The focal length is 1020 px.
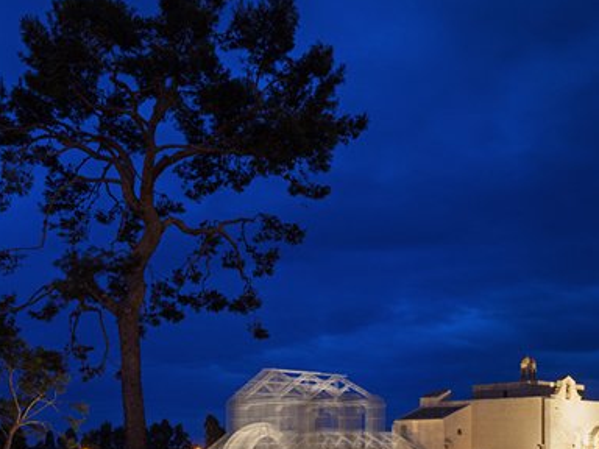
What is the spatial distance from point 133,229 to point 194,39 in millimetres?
5471

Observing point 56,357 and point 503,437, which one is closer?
point 56,357

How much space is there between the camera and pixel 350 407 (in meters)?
54.1

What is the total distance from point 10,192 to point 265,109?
620 centimetres

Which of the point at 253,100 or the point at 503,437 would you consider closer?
the point at 253,100

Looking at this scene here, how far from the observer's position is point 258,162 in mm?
23373

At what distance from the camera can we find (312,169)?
23871 mm

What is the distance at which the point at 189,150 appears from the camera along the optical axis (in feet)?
75.9

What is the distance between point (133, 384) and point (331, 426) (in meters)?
33.6

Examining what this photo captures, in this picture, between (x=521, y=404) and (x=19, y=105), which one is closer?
(x=19, y=105)

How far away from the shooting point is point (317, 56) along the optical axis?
75.9 feet

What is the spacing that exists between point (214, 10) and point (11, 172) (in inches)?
231

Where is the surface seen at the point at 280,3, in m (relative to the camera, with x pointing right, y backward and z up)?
(-0.43, -22.95, 4.91)

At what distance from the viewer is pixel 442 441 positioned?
6418 cm

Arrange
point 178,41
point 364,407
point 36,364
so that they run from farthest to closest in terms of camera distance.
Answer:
point 364,407
point 36,364
point 178,41

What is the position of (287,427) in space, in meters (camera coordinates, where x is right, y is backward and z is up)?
(-0.61, -52.50, -10.50)

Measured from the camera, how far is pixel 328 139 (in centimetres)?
2299

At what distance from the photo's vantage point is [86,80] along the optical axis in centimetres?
2301

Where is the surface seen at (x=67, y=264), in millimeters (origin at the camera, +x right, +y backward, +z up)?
(-4640, -20669, -801)

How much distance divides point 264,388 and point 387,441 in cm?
759

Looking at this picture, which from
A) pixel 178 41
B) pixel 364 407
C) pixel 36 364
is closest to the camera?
pixel 178 41

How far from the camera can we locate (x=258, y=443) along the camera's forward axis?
168ft

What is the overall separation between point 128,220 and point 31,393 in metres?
22.5
